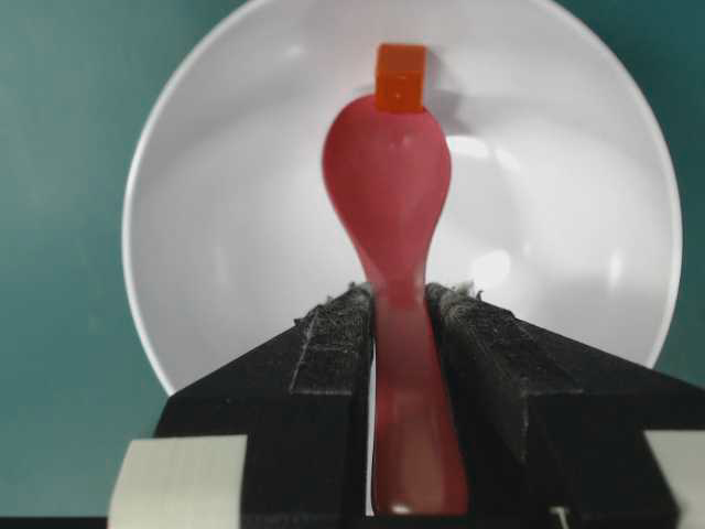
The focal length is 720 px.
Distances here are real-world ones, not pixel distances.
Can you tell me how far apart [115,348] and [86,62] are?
11.3 cm

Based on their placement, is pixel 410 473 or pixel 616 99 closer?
pixel 410 473

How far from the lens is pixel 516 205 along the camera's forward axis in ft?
0.80

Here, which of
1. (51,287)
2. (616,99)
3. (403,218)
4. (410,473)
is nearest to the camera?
(410,473)

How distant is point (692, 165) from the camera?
0.25 metres

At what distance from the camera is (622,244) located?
0.21 metres

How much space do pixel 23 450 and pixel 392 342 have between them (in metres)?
0.22

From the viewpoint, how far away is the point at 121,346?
287 millimetres

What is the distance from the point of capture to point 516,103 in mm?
226

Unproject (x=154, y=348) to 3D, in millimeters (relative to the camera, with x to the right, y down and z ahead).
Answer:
(-57, 22, 211)

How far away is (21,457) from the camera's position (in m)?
0.30

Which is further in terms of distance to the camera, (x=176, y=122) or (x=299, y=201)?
(x=299, y=201)

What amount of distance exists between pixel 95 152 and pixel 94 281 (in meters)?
0.05

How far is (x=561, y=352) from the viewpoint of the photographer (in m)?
0.10

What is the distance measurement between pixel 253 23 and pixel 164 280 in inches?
3.19

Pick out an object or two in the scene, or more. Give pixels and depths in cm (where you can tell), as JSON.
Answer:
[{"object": "bowl", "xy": [221, 277], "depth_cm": 24.1}, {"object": "red block", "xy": [399, 75]}, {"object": "spoon", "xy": [388, 187]}]

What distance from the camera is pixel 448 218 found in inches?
9.98

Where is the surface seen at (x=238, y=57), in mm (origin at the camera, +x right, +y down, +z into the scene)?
(-33, -64, 213)
